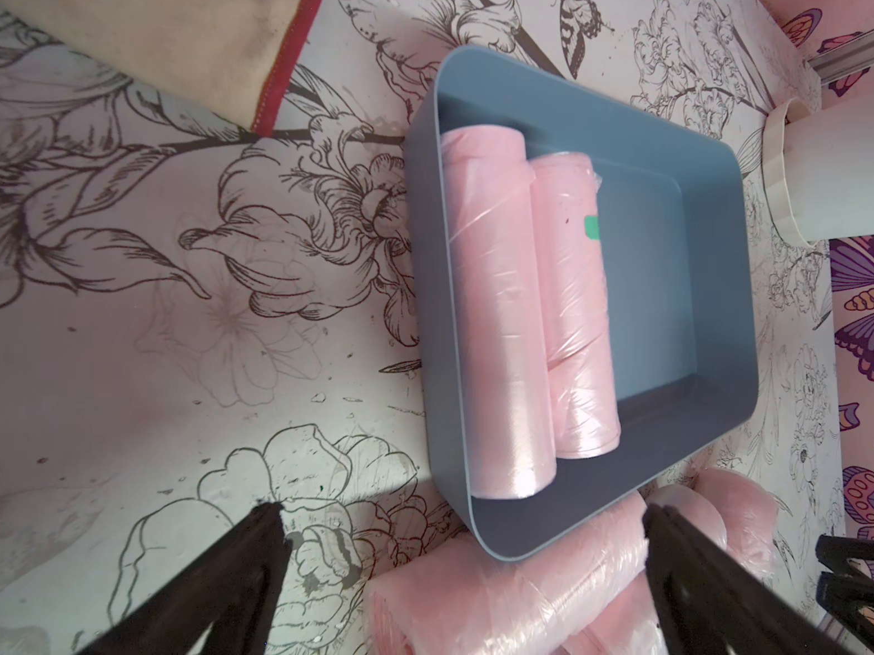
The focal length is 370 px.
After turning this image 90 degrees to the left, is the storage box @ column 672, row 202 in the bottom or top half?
Top
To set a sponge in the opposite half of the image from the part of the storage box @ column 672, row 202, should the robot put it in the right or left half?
Left
